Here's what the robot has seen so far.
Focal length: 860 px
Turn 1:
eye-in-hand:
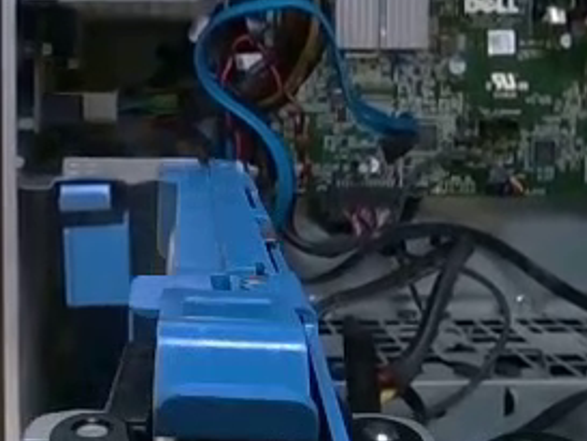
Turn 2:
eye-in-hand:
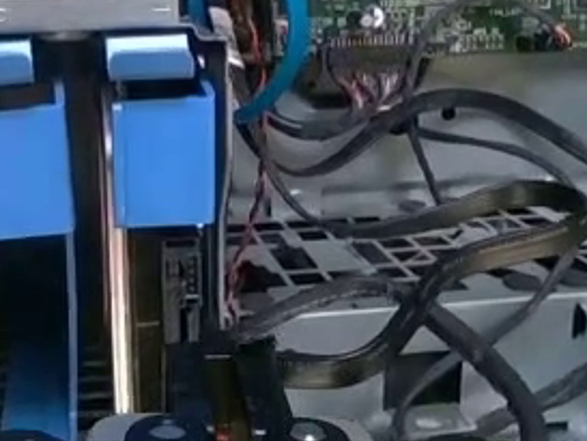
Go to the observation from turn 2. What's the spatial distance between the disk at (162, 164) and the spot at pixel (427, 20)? About 17.8 centimetres
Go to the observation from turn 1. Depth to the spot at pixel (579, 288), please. About 46.8 centimetres
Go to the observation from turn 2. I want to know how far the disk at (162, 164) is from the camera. About 16.9 centimetres
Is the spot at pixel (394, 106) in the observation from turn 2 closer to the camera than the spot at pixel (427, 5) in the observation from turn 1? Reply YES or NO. YES
